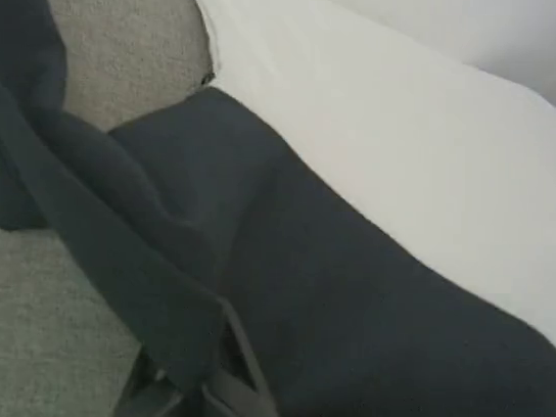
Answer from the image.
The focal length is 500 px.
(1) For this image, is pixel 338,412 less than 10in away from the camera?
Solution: yes
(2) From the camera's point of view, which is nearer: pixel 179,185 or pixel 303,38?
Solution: pixel 179,185
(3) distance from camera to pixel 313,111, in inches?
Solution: 9.8in
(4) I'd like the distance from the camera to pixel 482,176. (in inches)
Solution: 11.6in
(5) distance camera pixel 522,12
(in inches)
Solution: 19.8in
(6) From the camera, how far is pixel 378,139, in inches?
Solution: 10.5in
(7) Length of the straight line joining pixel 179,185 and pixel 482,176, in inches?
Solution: 7.5in
